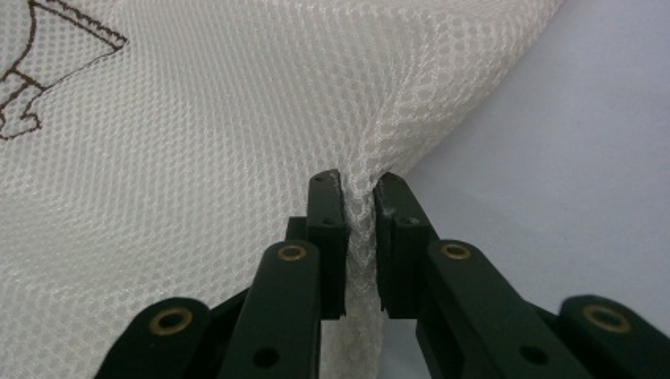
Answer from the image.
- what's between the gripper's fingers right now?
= a fold of white mesh fabric
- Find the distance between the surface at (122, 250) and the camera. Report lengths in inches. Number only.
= 4.3
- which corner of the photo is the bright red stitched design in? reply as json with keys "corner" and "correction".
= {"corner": "top left", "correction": "the stitching is dark brown, not bright red"}
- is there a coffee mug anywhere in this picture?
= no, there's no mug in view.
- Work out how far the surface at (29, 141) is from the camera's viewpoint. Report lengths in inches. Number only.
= 5.9
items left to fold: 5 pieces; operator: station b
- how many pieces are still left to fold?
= 5 pieces
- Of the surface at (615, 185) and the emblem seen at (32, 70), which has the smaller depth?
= surface at (615, 185)
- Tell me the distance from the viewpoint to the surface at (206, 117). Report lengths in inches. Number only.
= 5.3
